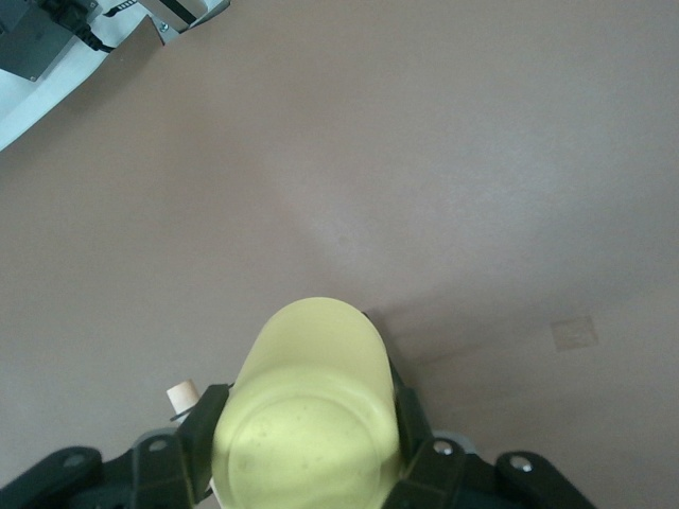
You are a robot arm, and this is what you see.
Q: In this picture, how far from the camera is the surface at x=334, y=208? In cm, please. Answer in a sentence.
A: The estimated depth of the surface at x=334, y=208 from the camera is 37.1 centimetres.
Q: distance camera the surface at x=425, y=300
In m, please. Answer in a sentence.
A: The surface at x=425, y=300 has a depth from the camera of 0.349 metres.
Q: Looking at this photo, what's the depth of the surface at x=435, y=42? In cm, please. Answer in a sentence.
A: The surface at x=435, y=42 sits 34.6 centimetres from the camera.
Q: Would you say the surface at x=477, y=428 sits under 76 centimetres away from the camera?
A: yep
